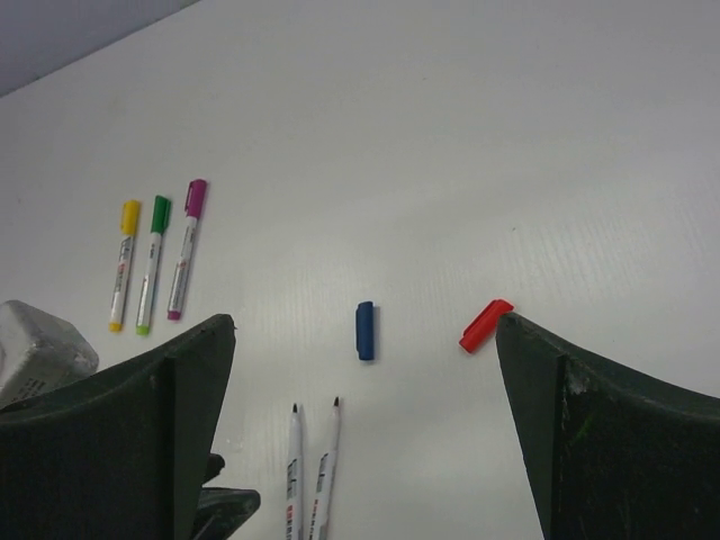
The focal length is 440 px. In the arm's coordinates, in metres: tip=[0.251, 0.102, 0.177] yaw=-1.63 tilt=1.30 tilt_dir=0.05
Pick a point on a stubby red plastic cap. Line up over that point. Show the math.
Stubby red plastic cap: at (485, 326)
Going straight down, the gripper lands at: (462, 386)
Offset right in the image ≈ 0.020 m
Offset up in the image ≈ 0.036 m
Image right, in the arm's axes = (cos(yaw), sin(yaw)) = (cos(-1.63), sin(-1.63)) = (-0.059, -0.998)
Image up, in the arm's axes = (-sin(yaw), cos(yaw)) = (0.998, -0.059)
Move = offset right * image right + offset up * image up = 0.020 * (-0.059, -0.998) + 0.036 * (0.998, -0.059) = (0.035, -0.022) m
Goal = tip + move = (0.251, 0.102) + (0.035, -0.022) = (0.286, 0.080) m
Distance to move = sqrt(0.035^2 + (-0.022)^2) = 0.041 m
Lined up before the move (within 0.02 m)? 0.041 >= 0.02, so no
